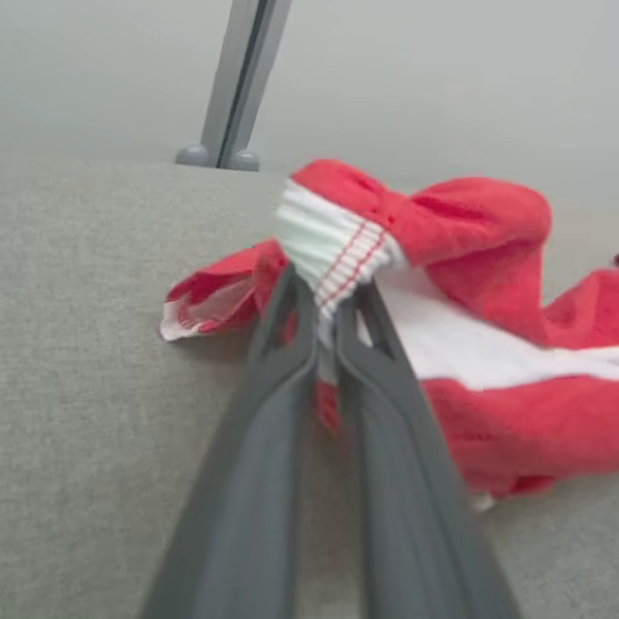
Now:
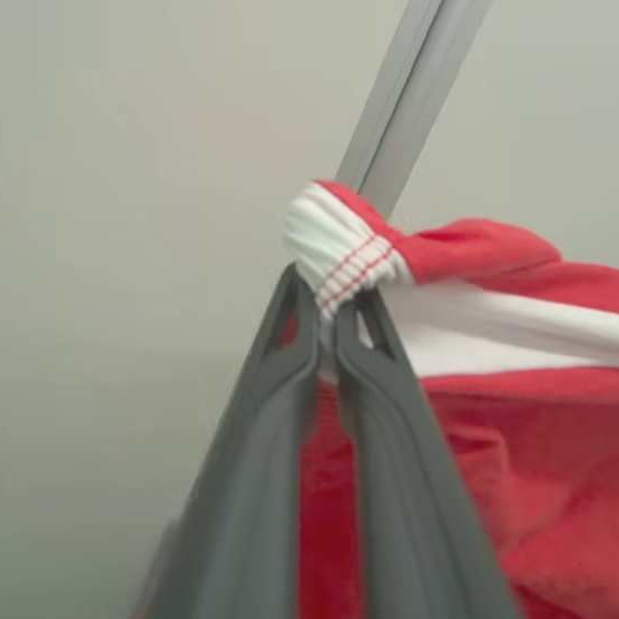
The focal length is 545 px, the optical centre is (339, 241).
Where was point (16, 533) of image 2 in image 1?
[24, 151]
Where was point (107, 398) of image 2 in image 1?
[80, 13]
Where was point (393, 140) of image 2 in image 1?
out of view
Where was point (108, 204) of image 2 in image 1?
out of view
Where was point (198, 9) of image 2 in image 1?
out of view
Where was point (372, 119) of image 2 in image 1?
out of view
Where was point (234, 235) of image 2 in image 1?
out of view
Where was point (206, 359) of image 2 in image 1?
out of view
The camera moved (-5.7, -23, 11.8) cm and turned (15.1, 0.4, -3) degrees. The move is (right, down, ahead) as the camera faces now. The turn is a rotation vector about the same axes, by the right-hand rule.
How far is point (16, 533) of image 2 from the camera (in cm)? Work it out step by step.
Same point in image 1: (24, 151)
Lens distortion: too large to triangulate
Depth ≈ 49.1 cm
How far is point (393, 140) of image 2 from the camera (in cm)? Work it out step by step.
Same point in image 1: out of view, so can't triangulate
Depth ≈ 45.2 cm
